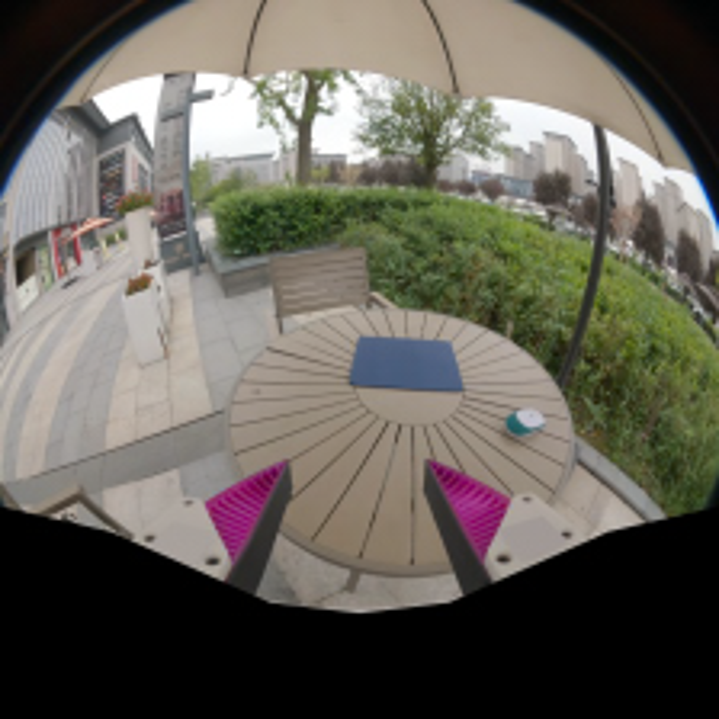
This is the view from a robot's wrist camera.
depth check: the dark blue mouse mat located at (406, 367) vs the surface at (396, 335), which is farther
surface at (396, 335)

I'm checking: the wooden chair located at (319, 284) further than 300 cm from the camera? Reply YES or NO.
NO.

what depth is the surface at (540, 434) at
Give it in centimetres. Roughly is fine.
48

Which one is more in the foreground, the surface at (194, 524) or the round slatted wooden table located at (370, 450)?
surface at (194, 524)

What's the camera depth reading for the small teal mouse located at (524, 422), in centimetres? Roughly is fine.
46

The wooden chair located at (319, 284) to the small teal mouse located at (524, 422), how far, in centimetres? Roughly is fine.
109

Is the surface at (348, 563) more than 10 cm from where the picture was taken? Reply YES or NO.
YES.

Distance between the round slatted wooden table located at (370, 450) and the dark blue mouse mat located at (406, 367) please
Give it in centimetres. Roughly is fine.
26

